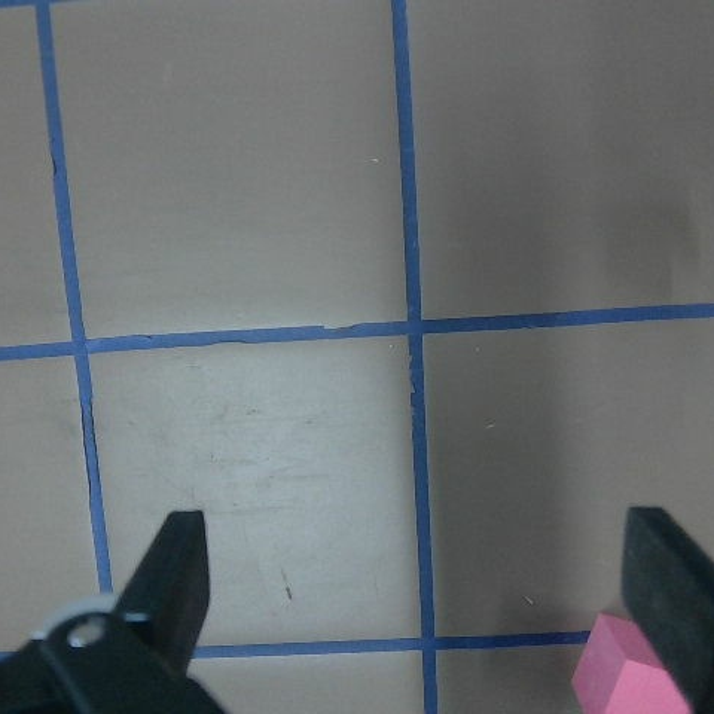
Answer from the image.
Q: Fingertips to the pink cube located at <622, 677>, what's the distance? I need it in cm.
A: 37.0 cm.
